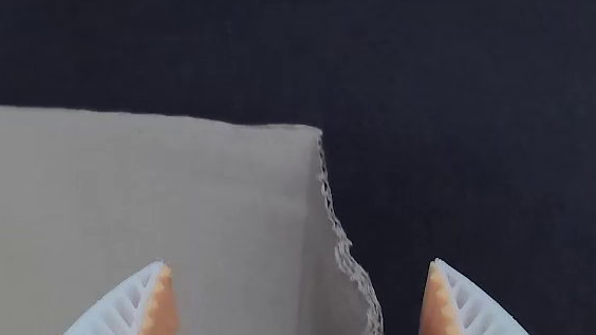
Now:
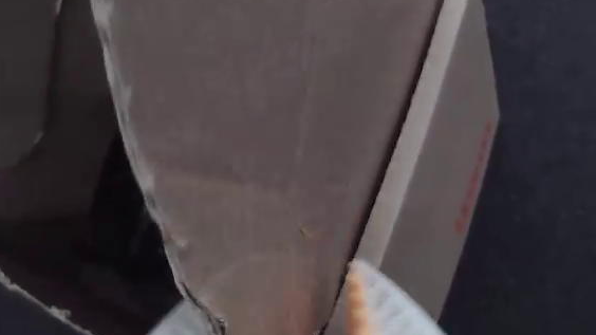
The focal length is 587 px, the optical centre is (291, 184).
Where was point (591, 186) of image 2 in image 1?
out of view
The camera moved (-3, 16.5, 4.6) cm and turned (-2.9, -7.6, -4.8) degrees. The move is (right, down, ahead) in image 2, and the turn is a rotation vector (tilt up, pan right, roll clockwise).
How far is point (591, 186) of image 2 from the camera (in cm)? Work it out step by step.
In image 1: out of view, so can't triangulate
Depth by eye ≈ 19.2 cm
